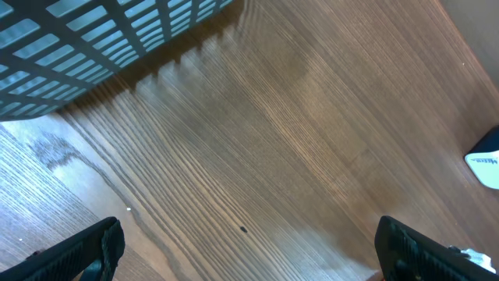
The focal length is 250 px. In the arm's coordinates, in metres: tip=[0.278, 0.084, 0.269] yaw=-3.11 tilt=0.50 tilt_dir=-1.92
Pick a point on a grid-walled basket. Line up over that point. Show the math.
Grid-walled basket: at (72, 40)
Spot straight below the gripper: (210, 164)
Offset right in the picture ≈ -0.108 m
Offset up in the picture ≈ 0.105 m
Picture right, in the arm's axes = (cos(yaw), sin(yaw)) = (cos(-3.11), sin(-3.11)) = (-1.000, -0.032)
Picture up, in the arm's axes = (-sin(yaw), cos(yaw)) = (0.032, -1.000)
Move = offset right × picture right + offset up × picture up = -0.108 × (-1.000, -0.032) + 0.105 × (0.032, -1.000) = (0.111, -0.102) m
New position = tip + move = (0.278, 0.084) + (0.111, -0.102) = (0.389, -0.018) m
Length of the move = √(0.111² + (-0.102)²) = 0.151 m
Lined up to begin with (within 0.02 m)? 0.151 ≥ 0.02, so no
